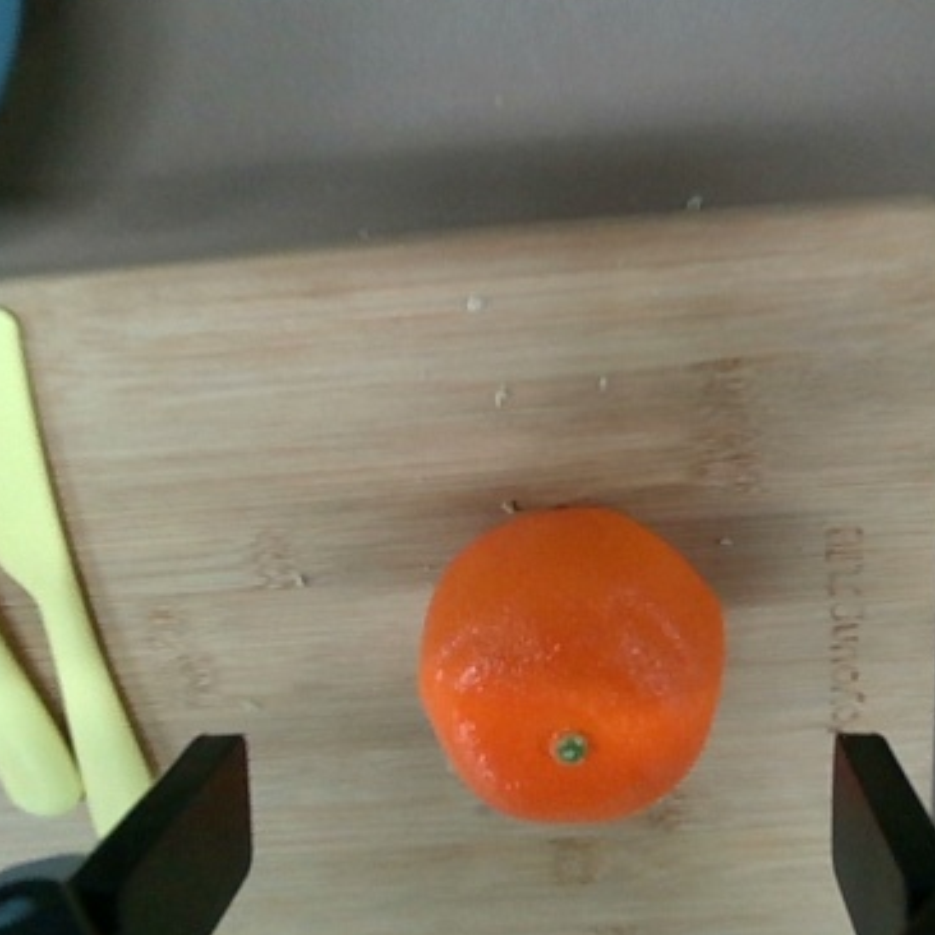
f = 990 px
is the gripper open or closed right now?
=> The gripper is open, with its two fingers spread wide apart.
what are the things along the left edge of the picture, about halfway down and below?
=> pale yellow utensils
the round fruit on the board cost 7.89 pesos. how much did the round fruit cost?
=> It cost 7.89 pesos.
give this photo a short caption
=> a mandarin on a wooden board
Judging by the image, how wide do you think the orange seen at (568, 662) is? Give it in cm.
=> 7.1 cm.
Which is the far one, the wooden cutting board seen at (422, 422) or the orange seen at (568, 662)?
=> The wooden cutting board.
